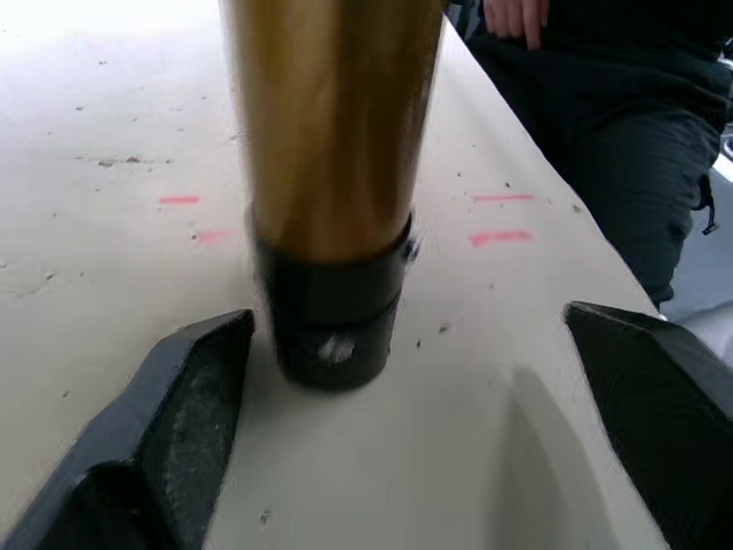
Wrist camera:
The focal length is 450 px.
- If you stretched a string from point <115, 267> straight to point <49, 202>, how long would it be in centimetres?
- 3.7 cm
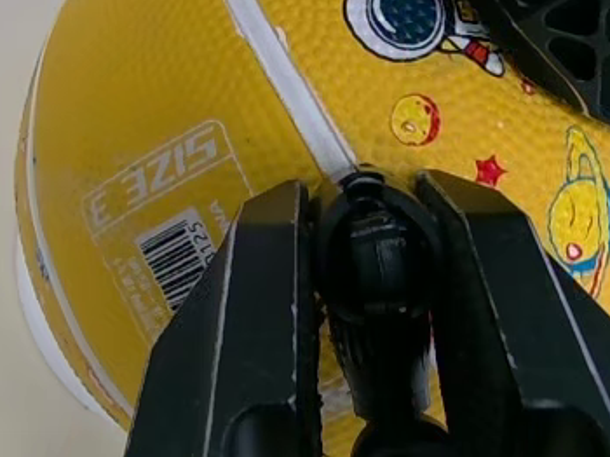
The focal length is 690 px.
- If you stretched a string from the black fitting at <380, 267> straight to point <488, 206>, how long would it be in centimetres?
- 1.5 cm
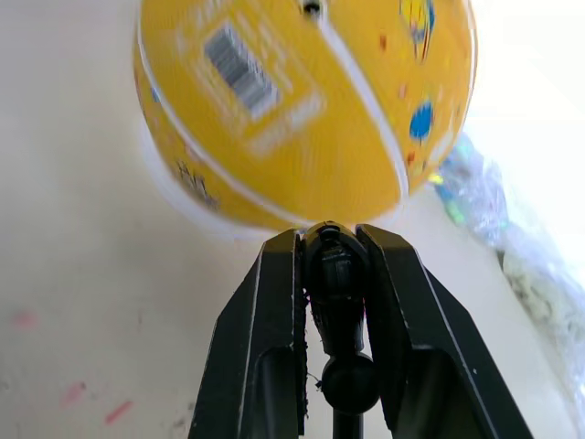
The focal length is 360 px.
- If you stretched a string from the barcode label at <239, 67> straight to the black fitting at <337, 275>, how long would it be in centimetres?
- 7.7 cm
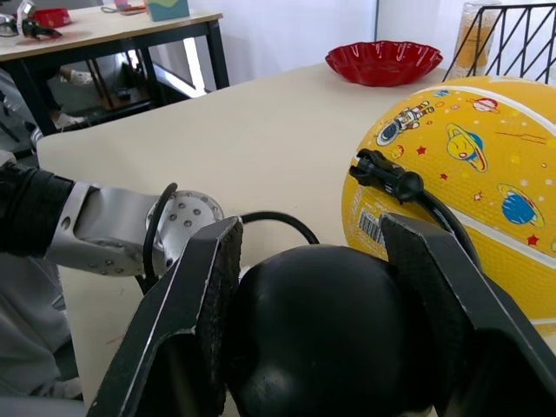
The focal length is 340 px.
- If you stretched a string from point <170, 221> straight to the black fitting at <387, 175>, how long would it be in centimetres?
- 15.0 cm
